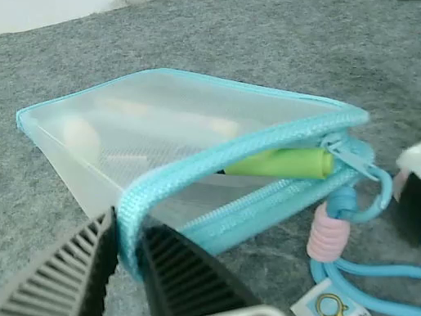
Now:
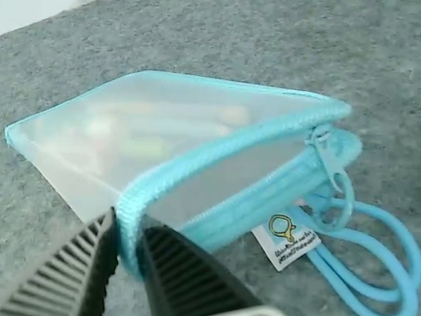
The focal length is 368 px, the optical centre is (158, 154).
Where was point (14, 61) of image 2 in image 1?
[39, 57]
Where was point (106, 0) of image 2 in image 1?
[138, 6]
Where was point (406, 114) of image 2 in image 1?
out of view
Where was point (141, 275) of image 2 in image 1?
on the gripper
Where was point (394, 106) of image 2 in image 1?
out of view
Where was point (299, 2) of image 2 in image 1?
[337, 27]
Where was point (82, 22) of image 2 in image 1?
[112, 25]
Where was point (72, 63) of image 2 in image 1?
[98, 64]
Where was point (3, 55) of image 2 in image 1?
[29, 50]
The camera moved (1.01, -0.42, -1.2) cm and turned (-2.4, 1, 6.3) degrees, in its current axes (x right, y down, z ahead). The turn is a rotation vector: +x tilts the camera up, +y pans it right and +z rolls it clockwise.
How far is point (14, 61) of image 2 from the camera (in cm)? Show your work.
In image 1: (39, 57)
Lens distortion: small
Without the rotation = (39, 57) rotated by (2.4, -1, -6.3) degrees = (19, 54)
Disparity in y = 54 - 61 = -7 px, too small to triangulate
Depth: about 36.4 cm
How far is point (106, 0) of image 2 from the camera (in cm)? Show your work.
In image 1: (138, 6)
Lens distortion: small
Without the rotation = (138, 6) rotated by (2.4, -1, -6.3) degrees = (114, -9)
Disparity in y = -9 - 0 = -9 px, too small to triangulate
Depth: about 40.6 cm
